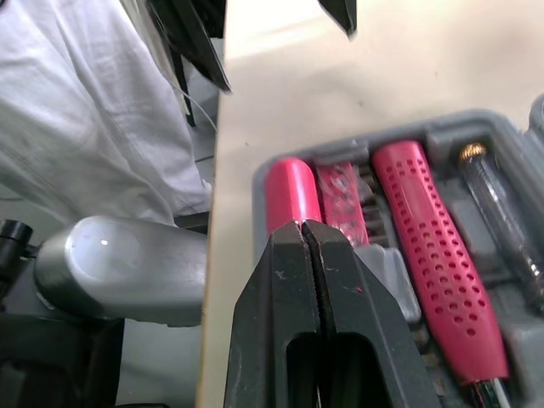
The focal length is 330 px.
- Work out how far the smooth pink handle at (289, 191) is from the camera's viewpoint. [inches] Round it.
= 6
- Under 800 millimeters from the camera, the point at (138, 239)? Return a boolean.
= True
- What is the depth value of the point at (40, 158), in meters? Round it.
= 0.47
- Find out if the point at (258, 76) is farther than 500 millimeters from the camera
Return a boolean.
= False
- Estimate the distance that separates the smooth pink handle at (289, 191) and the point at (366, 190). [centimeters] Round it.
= 4
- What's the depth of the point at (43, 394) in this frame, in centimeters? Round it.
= 21
